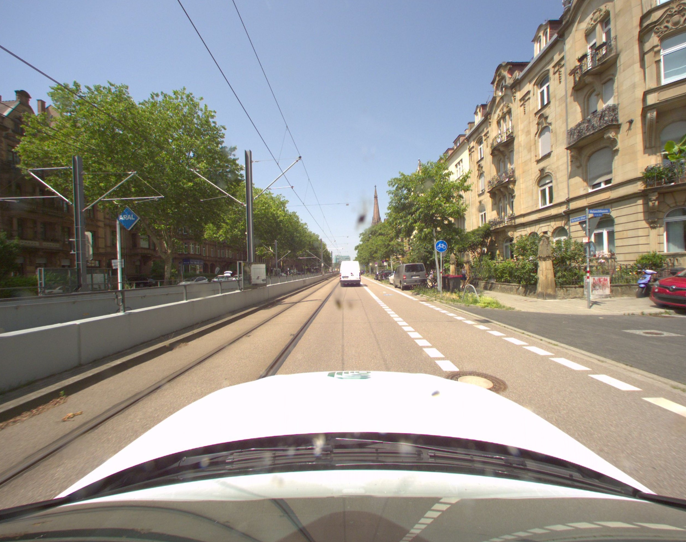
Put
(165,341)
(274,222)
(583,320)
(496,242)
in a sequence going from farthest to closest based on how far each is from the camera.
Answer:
(274,222), (496,242), (583,320), (165,341)

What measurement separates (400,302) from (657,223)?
12587 millimetres

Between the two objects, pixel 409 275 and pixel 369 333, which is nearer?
pixel 369 333

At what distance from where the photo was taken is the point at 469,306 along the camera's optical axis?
10.9m

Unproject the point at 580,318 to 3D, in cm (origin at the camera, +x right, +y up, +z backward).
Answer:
(718, -141, -798)

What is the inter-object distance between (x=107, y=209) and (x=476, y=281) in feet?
130

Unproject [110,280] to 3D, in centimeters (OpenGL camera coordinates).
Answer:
(-1214, -48, -1400)

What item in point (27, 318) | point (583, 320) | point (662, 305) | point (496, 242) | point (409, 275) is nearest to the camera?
point (583, 320)

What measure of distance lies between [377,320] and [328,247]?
38.4 m

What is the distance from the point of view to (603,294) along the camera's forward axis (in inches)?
433

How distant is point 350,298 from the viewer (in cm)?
1536

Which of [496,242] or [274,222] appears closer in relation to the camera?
[496,242]

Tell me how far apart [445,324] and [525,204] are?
1928 centimetres

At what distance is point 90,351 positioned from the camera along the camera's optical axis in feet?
14.6

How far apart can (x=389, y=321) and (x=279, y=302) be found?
790cm

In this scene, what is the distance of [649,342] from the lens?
5357 mm

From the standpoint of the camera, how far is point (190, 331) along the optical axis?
6.86m

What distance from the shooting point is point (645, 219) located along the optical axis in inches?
500

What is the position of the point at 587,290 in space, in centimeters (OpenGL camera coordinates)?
(1039, -81, -1122)

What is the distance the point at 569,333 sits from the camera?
613 cm

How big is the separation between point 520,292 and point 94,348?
618 inches

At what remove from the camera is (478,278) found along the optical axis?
17.8m

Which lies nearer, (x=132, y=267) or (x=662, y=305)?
(x=662, y=305)
